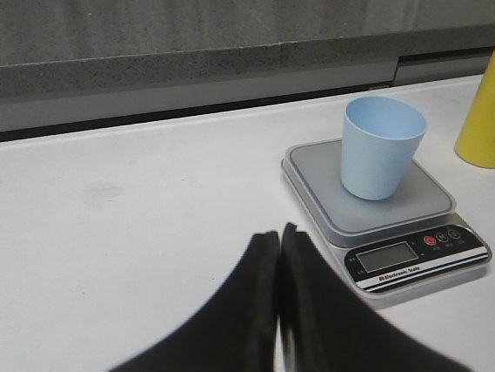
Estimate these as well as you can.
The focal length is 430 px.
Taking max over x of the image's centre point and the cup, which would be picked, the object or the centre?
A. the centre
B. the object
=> B
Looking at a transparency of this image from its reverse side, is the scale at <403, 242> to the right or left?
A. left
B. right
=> A
